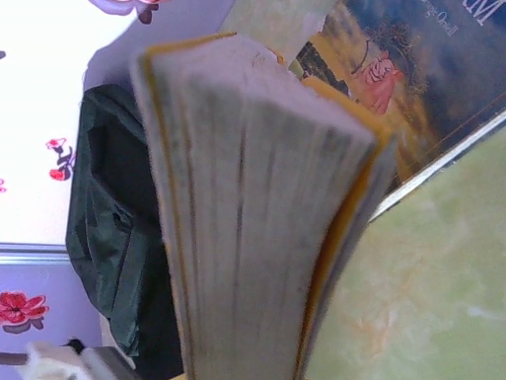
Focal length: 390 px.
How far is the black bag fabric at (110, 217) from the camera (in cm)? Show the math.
Actual size: about 32.6 cm
Edge pixels: (89, 90), (133, 356)
Size in pixels = sqrt((133 - 89)^2 + (356 - 90)^2) = 270 px
Depth = focal length * actual size / size in pixels = 390 * 32.6 / 270 = 47.1 cm
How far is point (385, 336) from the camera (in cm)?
24.1
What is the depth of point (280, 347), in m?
0.051
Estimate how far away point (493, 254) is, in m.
0.193
